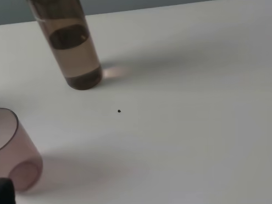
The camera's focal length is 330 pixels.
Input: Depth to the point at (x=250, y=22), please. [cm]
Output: Roughly 60.6cm from the viewpoint.
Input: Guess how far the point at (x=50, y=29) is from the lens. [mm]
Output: About 455mm from the camera.
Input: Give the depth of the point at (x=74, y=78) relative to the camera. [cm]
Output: It's about 52.3cm away.
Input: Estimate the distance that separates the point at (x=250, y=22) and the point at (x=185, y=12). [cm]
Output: 12.5cm or so.
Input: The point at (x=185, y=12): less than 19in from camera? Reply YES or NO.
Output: NO
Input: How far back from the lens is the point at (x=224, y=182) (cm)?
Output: It's roughly 39.8cm from the lens.
